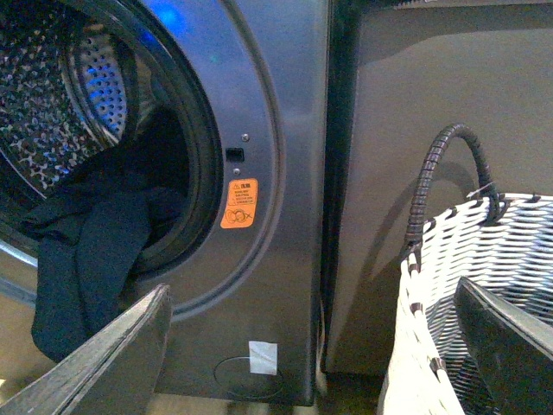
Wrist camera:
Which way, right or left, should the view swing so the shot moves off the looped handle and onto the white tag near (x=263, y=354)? left
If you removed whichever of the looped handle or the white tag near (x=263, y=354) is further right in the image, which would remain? the white tag
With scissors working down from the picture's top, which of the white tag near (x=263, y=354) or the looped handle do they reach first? the looped handle
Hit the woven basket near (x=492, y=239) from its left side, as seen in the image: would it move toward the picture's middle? no
